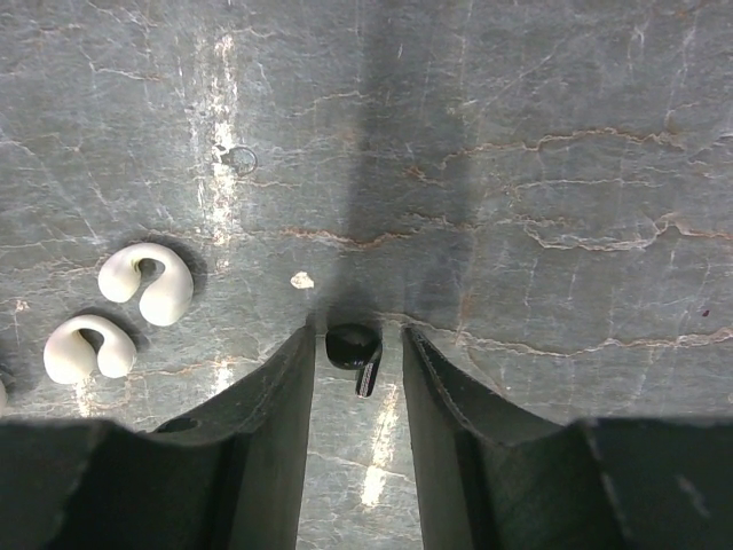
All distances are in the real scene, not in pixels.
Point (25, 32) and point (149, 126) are 4 centimeters apart.
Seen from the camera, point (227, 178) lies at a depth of 13 centimeters.
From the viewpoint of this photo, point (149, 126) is 12 centimeters away.
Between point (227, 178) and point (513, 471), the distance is 11 centimeters.
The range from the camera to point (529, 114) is 12 centimeters.
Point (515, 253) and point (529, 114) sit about 4 centimeters from each other.
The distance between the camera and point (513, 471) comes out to 5 centimeters.
